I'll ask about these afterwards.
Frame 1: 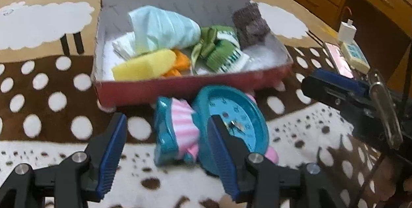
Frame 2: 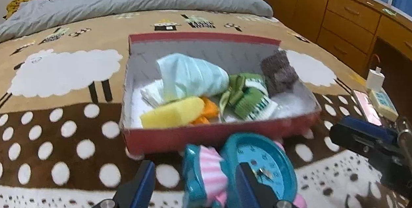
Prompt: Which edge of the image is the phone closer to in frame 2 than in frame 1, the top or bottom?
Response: Bottom

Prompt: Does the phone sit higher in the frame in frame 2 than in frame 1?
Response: No

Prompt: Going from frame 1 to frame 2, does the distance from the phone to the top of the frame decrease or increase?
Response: Increase

